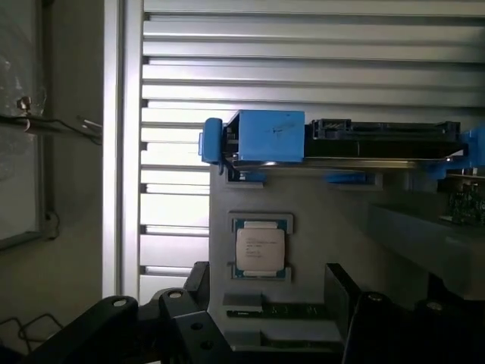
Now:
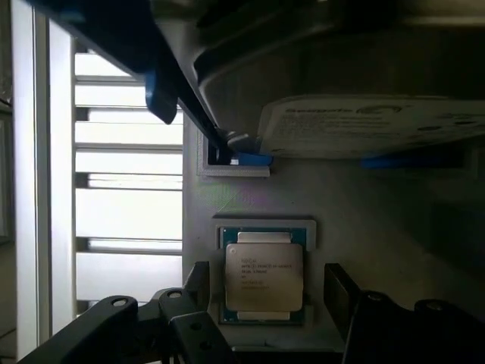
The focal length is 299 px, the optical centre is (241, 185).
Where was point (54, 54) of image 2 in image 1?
[128, 108]
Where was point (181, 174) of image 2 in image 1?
[209, 185]
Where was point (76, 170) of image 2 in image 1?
[141, 181]
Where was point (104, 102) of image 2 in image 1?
[159, 139]
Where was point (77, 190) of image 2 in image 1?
[141, 195]
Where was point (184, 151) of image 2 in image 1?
[211, 171]
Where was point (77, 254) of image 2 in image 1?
[141, 236]
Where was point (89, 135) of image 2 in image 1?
[150, 159]
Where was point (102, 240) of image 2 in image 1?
[157, 227]
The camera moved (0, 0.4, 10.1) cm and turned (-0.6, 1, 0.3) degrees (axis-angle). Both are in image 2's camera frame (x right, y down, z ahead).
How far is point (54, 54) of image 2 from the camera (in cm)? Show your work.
In image 1: (128, 108)
Lens distortion: small
Corrected for the turn = (128, 108) rotated by (0.6, -1, -0.3) degrees = (121, 105)
Parallax in x = 121 - 54 = 67 px
Pixels from centre = 121 - 241 = -120 px
Depth = (focal length × move right - pixels from centre × move ahead) / parallax = (299 × 0 - (-120) × 10.1) / 67 = (0 - (-1212)) / 67 = 1212 / 67 = 18.1 cm
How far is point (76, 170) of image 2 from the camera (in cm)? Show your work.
In image 1: (141, 181)
Lens distortion: small
Corrected for the turn = (141, 181) rotated by (0.6, -1, -0.3) degrees = (135, 178)
Parallax in x = 135 - 76 = 59 px
Pixels from centre = 135 - 241 = -106 px
Depth = (focal length × move right - pixels from centre × move ahead) / parallax = (299 × 0 - (-106) × 10.1) / 59 = (0 - (-1070.6)) / 59 = 1070.6 / 59 = 18.1 cm
